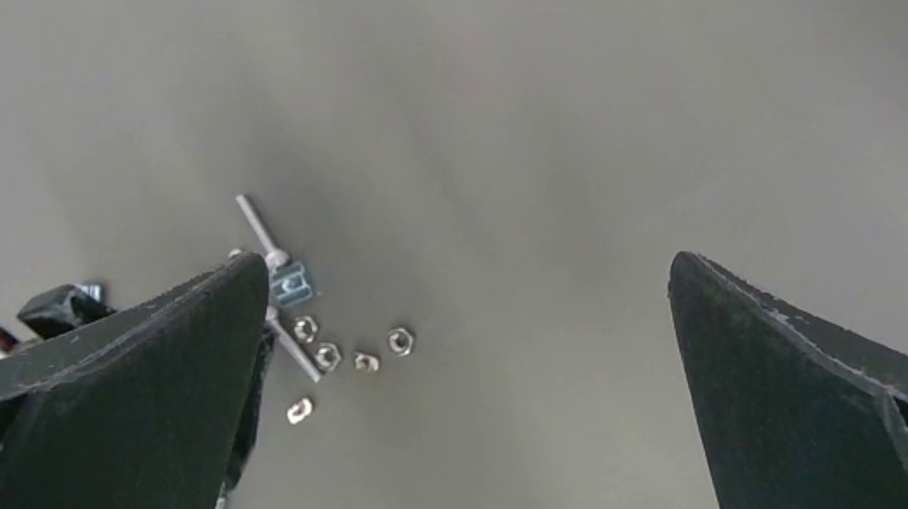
the screw at (304, 405) distance from fingertips: 25.0 centimetres.
